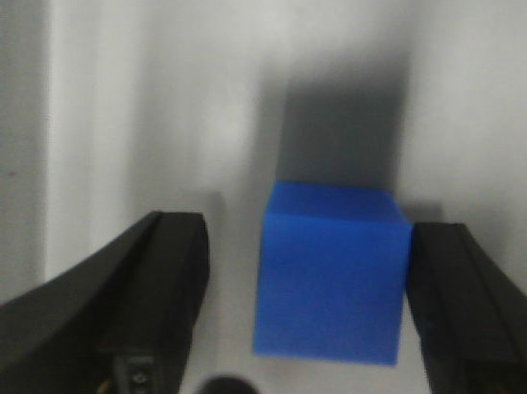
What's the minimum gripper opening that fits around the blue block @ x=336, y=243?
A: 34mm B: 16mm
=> A
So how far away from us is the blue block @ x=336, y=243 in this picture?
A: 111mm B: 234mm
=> A
